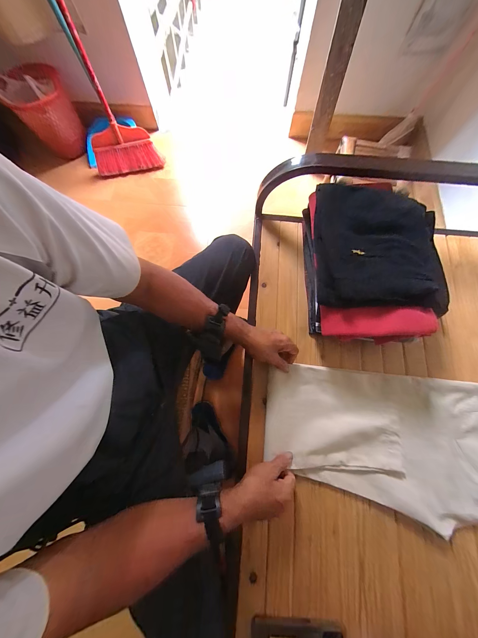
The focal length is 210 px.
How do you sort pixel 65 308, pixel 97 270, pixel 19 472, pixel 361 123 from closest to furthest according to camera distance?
pixel 19 472 → pixel 65 308 → pixel 97 270 → pixel 361 123

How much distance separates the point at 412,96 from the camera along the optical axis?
44.84 inches

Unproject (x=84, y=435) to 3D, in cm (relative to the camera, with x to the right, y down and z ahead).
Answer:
(-18.3, 13.8, 25.5)

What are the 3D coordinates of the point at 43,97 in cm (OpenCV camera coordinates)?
(-81.2, -92.0, 89.4)

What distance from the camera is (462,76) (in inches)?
37.44

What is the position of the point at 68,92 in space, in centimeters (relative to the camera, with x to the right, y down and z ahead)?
(-74.2, -98.6, 93.4)

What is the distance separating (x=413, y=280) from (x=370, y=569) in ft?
1.787

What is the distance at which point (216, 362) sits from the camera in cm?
82.5

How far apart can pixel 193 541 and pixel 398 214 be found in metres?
0.664

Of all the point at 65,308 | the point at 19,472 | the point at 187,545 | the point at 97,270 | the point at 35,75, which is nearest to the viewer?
the point at 19,472

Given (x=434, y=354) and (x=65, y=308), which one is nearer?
(x=65, y=308)

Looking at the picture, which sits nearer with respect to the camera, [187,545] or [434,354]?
[187,545]

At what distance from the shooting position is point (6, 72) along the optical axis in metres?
0.874

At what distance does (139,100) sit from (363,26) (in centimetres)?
106.7

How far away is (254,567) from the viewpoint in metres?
0.403

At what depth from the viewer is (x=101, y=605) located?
251 millimetres

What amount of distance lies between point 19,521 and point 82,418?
0.090m

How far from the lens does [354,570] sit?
404mm

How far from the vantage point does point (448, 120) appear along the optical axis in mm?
1070

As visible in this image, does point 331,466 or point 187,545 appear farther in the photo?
point 331,466

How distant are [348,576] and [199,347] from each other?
510mm

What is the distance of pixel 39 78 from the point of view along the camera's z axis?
2.858 feet

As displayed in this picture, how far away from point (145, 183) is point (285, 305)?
1041mm
